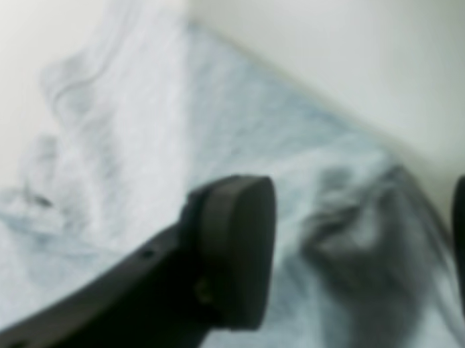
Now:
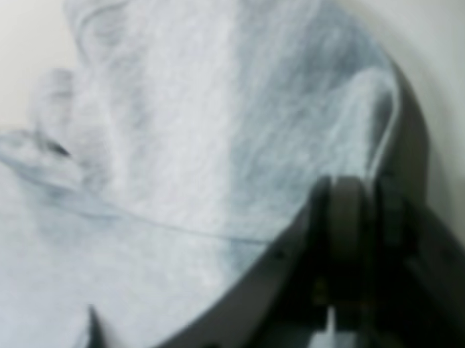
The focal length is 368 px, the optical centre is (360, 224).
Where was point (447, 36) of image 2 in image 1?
[343, 79]
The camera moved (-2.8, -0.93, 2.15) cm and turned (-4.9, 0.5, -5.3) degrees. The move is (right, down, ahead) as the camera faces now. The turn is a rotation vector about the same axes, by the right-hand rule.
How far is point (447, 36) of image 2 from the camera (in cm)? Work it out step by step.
In image 1: (343, 79)
Lens distortion: small
Without the rotation = (343, 79) rotated by (4.9, -0.5, 5.3) degrees = (355, 40)
Disparity in x = 355 − 447 = -92 px
Pixels from centre = 355 − 360 = -5 px
Depth = (focal length × move right − pixels from centre × move ahead) / disparity = (368 × (-2.8) − (-5) × 2.15) / (-92) = (-1030.4 − (-10.75)) / (-92) = -1019.65 / (-92) = 11.1 cm
